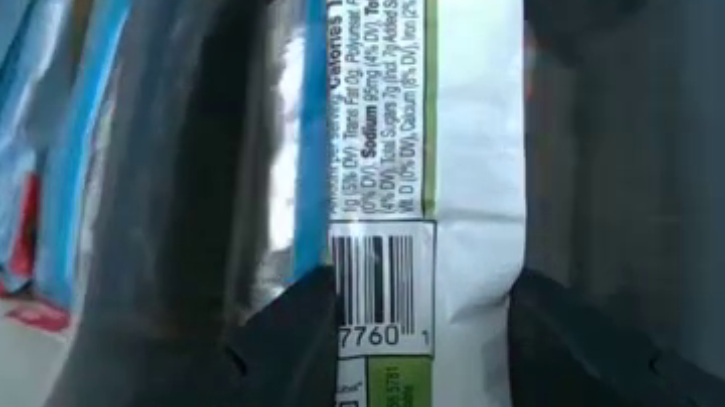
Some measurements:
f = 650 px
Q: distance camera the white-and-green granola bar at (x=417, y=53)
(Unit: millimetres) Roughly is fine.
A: 100 millimeters
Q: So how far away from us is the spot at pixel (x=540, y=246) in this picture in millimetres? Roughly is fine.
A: 208 millimeters
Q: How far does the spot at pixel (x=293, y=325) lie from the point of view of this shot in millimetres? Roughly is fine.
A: 80 millimeters
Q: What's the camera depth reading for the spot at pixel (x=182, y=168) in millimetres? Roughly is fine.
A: 171 millimeters
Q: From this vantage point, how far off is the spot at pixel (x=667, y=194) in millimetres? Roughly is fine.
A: 201 millimeters
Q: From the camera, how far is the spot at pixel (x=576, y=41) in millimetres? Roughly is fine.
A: 216 millimeters
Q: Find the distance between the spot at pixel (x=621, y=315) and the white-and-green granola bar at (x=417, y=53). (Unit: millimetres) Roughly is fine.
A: 139 millimeters
